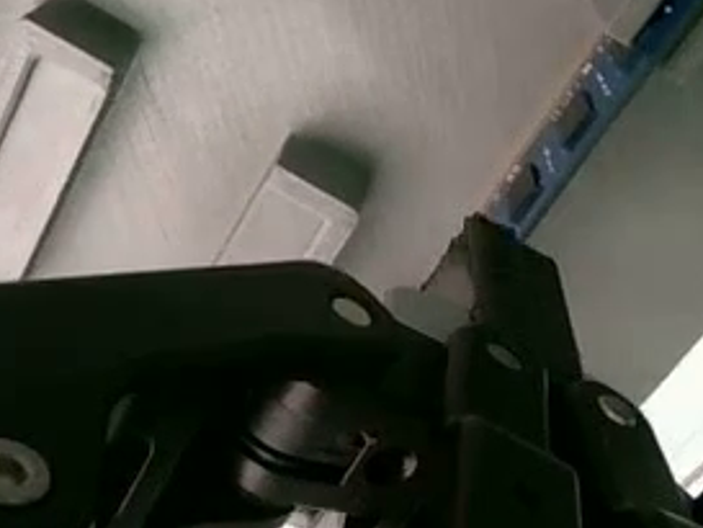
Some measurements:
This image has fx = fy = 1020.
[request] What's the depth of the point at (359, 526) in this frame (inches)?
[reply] 4.3 inches
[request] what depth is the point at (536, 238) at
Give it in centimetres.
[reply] 19.3 centimetres
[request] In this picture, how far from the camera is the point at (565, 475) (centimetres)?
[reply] 9.9 centimetres
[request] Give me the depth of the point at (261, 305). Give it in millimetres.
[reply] 112 millimetres
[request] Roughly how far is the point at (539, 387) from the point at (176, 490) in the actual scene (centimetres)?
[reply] 4.4 centimetres
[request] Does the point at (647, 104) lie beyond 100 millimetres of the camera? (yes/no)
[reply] Yes
